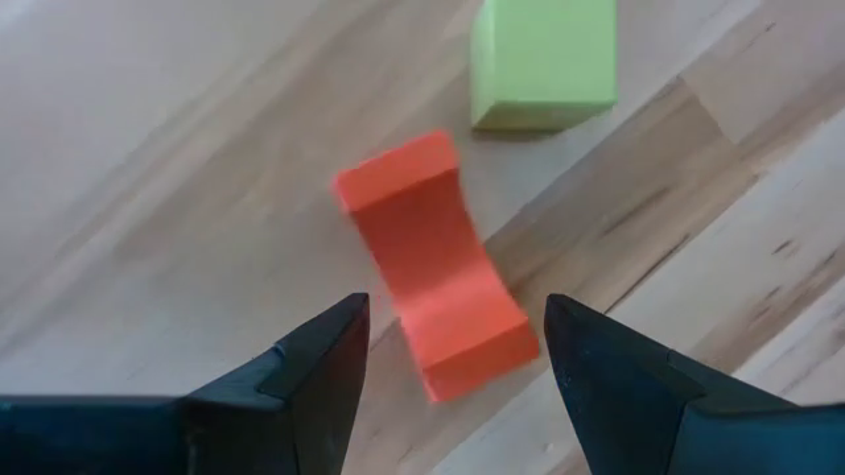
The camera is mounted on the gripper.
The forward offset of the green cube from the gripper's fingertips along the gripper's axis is 1.6 centimetres.
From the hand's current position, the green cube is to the right.
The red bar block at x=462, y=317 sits 0.4 centimetres from the gripper's fingertips.
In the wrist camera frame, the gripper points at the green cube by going up.
